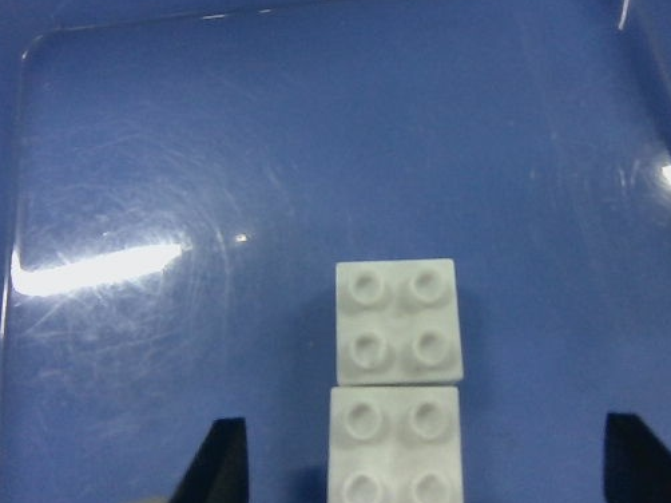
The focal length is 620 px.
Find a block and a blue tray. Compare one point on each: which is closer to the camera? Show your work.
Block: pixel (396, 474), depth ≈ 15.0 cm
Blue tray: pixel (221, 96), depth ≈ 21.0 cm
Comparison: 15.0 < 21.0
Closer: block
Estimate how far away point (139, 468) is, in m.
0.17
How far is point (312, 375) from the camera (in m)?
0.18
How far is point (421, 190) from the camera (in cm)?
19.8
